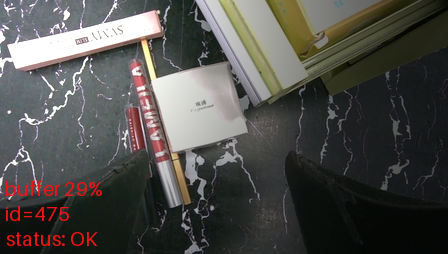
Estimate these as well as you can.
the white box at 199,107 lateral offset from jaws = Left: 12 millimeters
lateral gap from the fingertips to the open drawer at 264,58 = Right: 18 millimeters
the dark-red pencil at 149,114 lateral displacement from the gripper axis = Left: 58 millimeters
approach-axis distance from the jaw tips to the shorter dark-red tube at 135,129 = 43 millimeters
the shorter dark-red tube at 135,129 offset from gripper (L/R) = Left: 70 millimeters
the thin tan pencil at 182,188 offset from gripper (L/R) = Left: 30 millimeters
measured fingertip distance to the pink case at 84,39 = 155 millimeters
